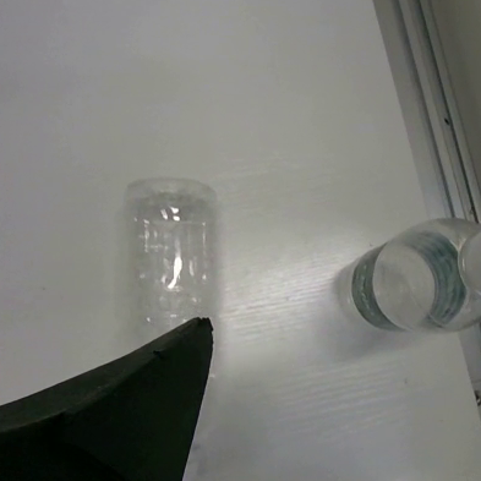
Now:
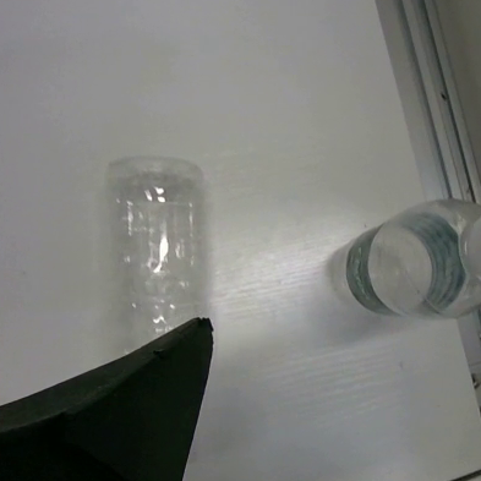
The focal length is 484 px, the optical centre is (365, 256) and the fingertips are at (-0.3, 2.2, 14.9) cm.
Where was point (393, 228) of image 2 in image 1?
[396, 246]
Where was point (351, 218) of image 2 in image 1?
[357, 237]
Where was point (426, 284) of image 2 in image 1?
[429, 300]
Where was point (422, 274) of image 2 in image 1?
[425, 291]
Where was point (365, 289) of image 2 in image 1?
[370, 305]
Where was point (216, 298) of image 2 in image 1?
[225, 313]
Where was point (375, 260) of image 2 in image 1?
[379, 277]
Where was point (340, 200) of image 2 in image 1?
[347, 219]
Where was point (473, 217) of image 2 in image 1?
[470, 234]
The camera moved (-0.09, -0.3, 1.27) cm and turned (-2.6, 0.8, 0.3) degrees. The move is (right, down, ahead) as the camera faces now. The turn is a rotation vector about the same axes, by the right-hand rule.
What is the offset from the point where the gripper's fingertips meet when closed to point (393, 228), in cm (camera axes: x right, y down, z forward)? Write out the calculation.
Same point in image 1: (396, 246)
Lens distortion: small
Corrected for the turn = (396, 246) rotated by (2.6, -0.8, -0.3) degrees = (389, 224)
Shift in x = 389 - 393 = -4 px, too small to triangulate
Depth by eye ≈ 25.9 cm
Right of the camera = (x - centre x) · depth / focal length = (393 - 365) · 25.9 / 484 = 1.5 cm
Down from the camera = (y - centre y) · depth / focal length = (228 - 256) · 25.9 / 484 = -1.5 cm
From the fingertips = (right, down, depth) - fingertips = (1.5, -1.5, 25.9) - (-0.3, 2.2, 14.9) = (1.8, -3.7, 11.0) cm
Would the fingertips close on that exact spot? no
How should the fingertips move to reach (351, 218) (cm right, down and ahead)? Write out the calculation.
Same point in image 1: (357, 237)
Lens distortion: small
Corrected for the turn = (357, 237) rotated by (2.6, -0.8, -0.3) degrees = (350, 215)
Shift in y = 215 - 218 = -3 px, too small to triangulate
Depth by eye ≈ 39.8 cm
Right of the camera = (x - centre x) · depth / focal length = (351 - 365) · 39.8 / 484 = -1.2 cm
Down from the camera = (y - centre y) · depth / focal length = (218 - 256) · 39.8 / 484 = -3.1 cm
From the fingertips = (right, down, depth) - fingertips = (-1.2, -3.1, 39.8) - (-0.3, 2.2, 14.9) = (-0.9, -5.3, 24.9) cm
Would the fingertips close on that exact spot? no
